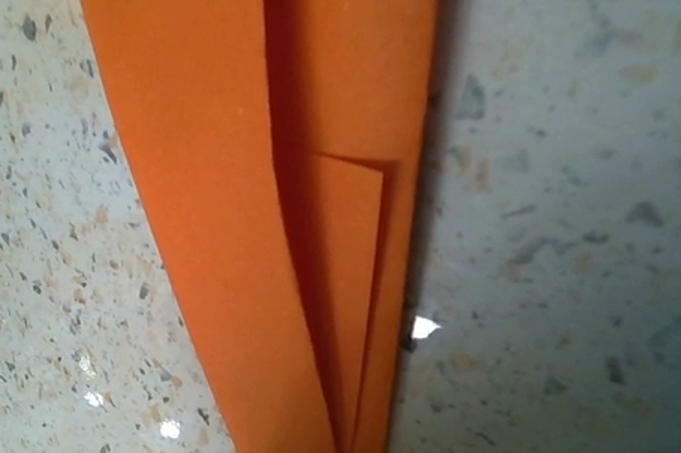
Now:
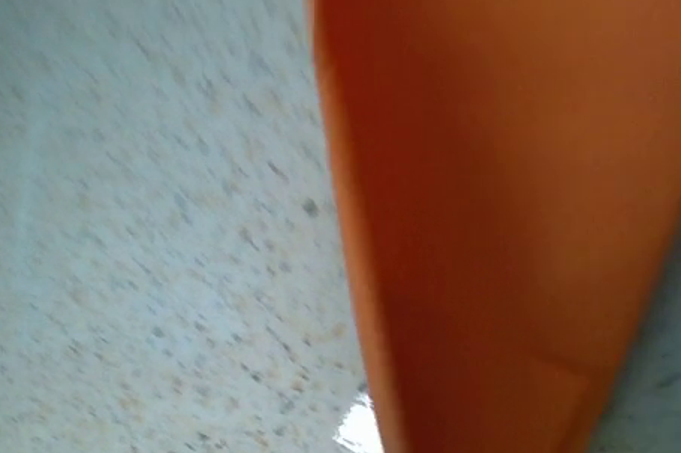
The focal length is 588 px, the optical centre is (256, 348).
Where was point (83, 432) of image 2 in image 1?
out of view
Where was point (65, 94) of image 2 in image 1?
out of view
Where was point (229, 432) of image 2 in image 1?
[32, 359]
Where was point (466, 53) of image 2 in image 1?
out of view
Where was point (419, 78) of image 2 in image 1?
out of view
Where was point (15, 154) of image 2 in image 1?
out of view
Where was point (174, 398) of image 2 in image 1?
out of view
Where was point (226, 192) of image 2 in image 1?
out of view
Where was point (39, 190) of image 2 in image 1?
out of view
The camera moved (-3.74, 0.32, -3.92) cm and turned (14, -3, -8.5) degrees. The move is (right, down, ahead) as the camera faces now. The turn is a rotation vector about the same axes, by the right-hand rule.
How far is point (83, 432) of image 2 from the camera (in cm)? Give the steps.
In image 1: out of view, so can't triangulate
Estimated depth ≈ 22.8 cm
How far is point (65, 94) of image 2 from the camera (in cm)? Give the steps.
In image 1: out of view, so can't triangulate
Estimated depth ≈ 22.3 cm
